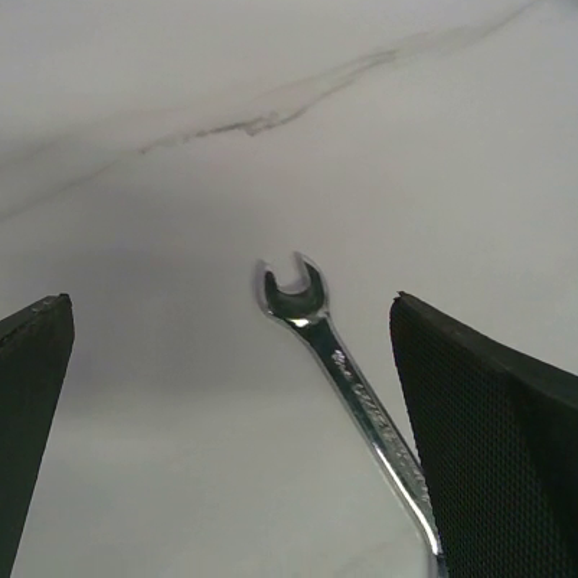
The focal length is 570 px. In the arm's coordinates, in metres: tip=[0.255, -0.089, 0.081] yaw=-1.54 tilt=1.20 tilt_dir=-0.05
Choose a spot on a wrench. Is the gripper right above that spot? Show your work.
Wrench: at (303, 310)
Spot straight below the gripper: (172, 339)
Offset right in the picture ≈ 0.052 m
Offset up in the picture ≈ 0.012 m
Picture right, in the arm's axes = (cos(yaw), sin(yaw)) = (cos(-1.54), sin(-1.54)) = (0.031, -1.000)
Picture up, in the arm's axes = (-sin(yaw), cos(yaw)) = (1.000, 0.031)
Move = offset right × picture right + offset up × picture up = 0.052 × (0.031, -1.000) + 0.012 × (1.000, 0.031) = (0.014, -0.052) m
Goal = tip + move = (0.255, -0.089) + (0.014, -0.052) = (0.269, -0.141) m
Length of the move = √(0.014² + (-0.052)²) = 0.054 m
Lined up (within 0.02 m)? 0.054 ≥ 0.02, so no
